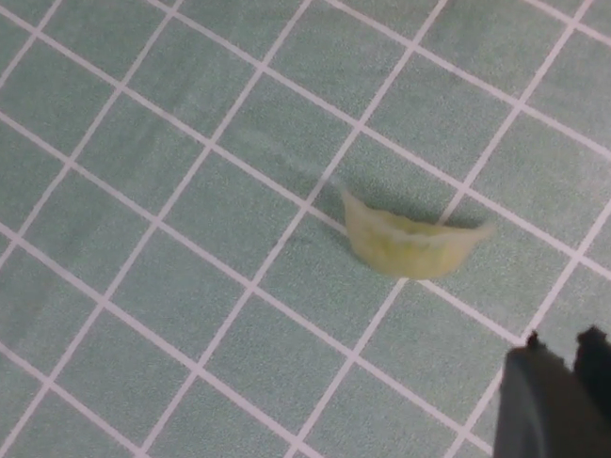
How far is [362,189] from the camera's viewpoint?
1.139 feet

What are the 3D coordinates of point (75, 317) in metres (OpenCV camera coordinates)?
(-0.095, 0.037, 0.349)

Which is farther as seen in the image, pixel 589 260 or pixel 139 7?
pixel 139 7

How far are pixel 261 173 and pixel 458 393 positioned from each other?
11.5 cm

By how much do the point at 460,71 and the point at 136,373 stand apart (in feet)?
0.589

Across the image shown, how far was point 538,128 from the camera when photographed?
13.56 inches

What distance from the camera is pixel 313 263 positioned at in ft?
1.127

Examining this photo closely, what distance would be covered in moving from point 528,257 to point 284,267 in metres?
0.093

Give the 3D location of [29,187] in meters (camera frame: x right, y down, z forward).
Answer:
(-0.119, -0.018, 0.360)

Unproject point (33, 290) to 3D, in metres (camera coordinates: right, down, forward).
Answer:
(-0.115, 0.026, 0.353)

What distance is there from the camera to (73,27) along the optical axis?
1.211ft

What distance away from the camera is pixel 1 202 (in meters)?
0.360

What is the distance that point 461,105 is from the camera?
34.9 cm

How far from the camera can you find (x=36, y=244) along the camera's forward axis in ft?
1.167

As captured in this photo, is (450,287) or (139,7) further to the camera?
(139,7)

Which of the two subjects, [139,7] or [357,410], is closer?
[357,410]

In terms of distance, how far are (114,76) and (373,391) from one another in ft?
0.561

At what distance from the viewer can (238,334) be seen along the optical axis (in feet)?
1.122

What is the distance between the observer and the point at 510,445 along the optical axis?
0.097 metres

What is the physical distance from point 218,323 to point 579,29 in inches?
7.28

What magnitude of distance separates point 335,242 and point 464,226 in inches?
1.98
